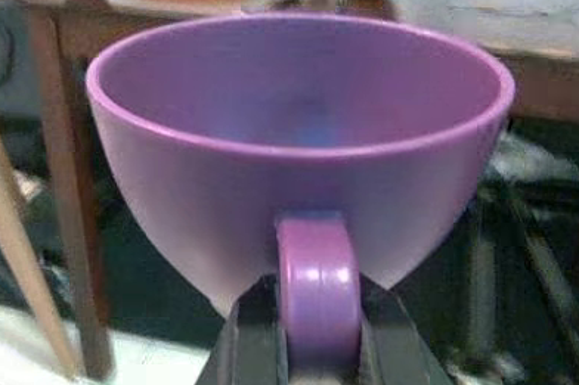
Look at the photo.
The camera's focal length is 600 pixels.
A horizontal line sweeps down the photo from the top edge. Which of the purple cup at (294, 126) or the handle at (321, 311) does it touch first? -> the purple cup
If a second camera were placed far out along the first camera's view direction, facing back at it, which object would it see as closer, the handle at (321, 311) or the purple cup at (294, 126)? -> the purple cup
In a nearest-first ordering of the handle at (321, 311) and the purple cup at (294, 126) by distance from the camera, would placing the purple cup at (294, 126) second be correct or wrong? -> correct
